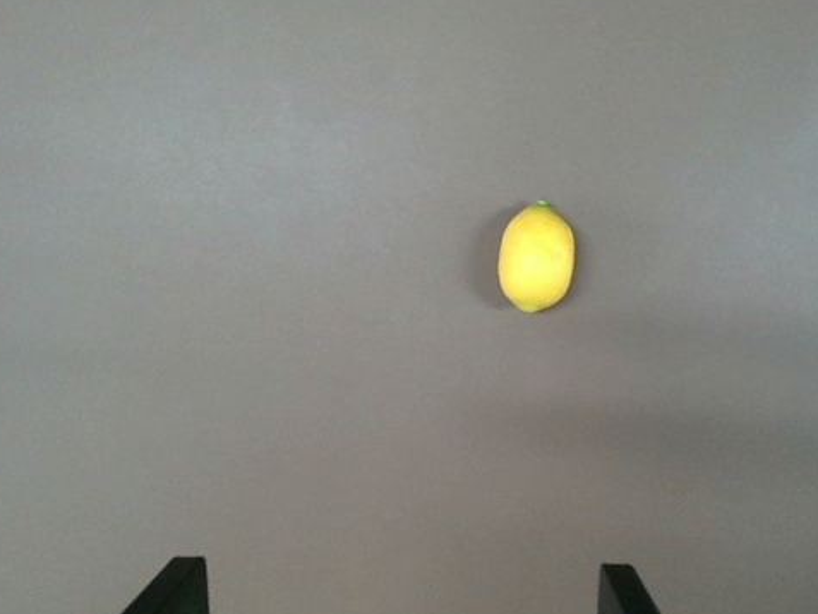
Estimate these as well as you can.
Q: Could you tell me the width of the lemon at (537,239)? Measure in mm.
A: Approx. 60 mm.
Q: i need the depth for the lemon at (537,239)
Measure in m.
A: Approx. 0.535 m.
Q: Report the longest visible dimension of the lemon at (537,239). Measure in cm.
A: Approx. 8.9 cm.
